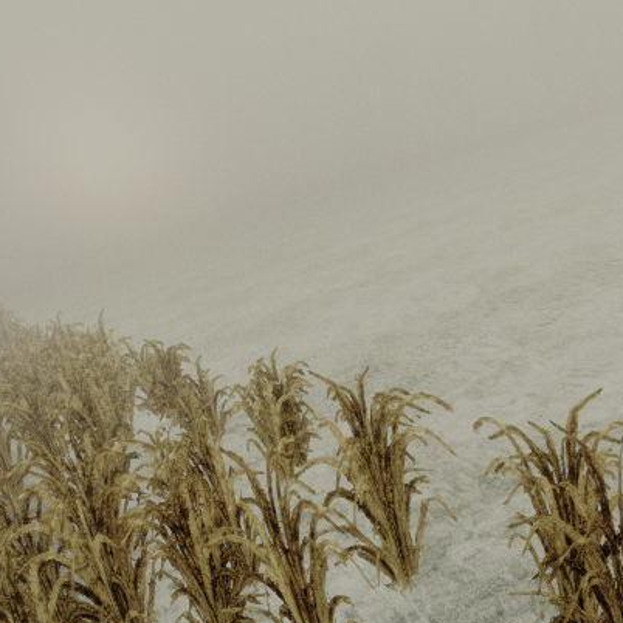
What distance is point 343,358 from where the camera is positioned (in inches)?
364

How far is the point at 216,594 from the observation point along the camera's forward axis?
11.2ft

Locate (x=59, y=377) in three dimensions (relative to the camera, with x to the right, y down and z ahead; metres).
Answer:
(-3.42, 0.91, 6.64)

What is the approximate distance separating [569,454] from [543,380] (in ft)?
13.8

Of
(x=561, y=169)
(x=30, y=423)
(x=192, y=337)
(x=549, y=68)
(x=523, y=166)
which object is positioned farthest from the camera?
(x=549, y=68)

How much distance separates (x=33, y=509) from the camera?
22.3 ft

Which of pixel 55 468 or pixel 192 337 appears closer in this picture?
pixel 55 468

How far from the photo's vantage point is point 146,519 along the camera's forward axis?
306 centimetres

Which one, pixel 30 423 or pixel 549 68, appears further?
pixel 549 68

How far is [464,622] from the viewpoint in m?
3.48

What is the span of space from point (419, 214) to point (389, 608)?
22.7 metres

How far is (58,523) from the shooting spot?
3.35m

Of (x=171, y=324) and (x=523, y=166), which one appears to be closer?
(x=171, y=324)

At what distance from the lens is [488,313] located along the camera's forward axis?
9.31 meters

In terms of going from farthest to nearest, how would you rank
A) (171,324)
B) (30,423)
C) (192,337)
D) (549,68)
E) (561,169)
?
(549,68)
(561,169)
(171,324)
(192,337)
(30,423)

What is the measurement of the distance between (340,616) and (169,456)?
1883 mm

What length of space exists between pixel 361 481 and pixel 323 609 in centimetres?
80

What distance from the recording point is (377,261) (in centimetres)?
1704

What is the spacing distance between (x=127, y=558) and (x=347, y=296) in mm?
10555
